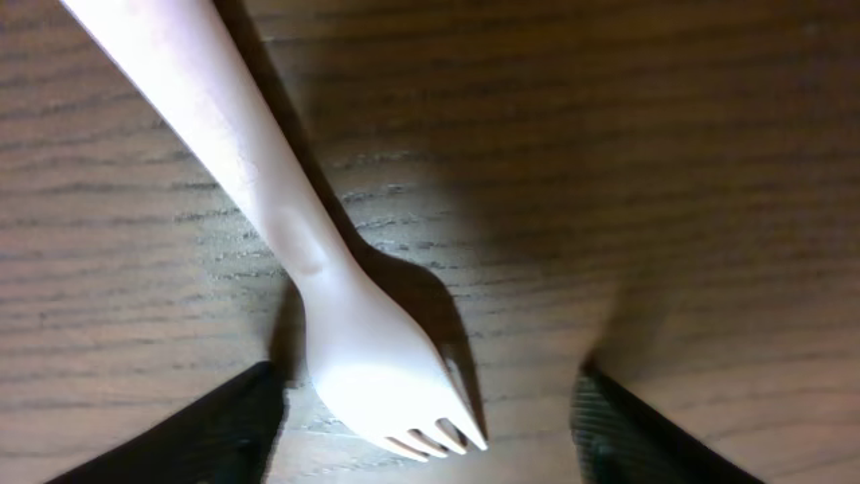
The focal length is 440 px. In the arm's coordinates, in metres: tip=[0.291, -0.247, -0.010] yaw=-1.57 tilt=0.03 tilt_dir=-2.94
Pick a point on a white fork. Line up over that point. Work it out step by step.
White fork: at (380, 377)
Where the gripper would land: (425, 400)
Error right in the picture ≈ -0.008 m
Error up in the picture ≈ 0.013 m
Picture right, in the arm's axes = (cos(yaw), sin(yaw)) = (cos(-1.57), sin(-1.57)) = (0.001, -1.000)
Picture up, in the arm's axes = (-sin(yaw), cos(yaw)) = (1.000, 0.001)
Move = error right · picture right + error up · picture up = -0.008 · (0.001, -1.000) + 0.013 · (1.000, 0.001) = (0.013, 0.008) m
Goal = tip + move = (0.291, -0.247) + (0.013, 0.008) = (0.304, -0.239) m
Distance to move = √(0.013² + 0.008²) = 0.015 m
Lined up before moving (within 0.02 m)? 0.015 < 0.02, so yes
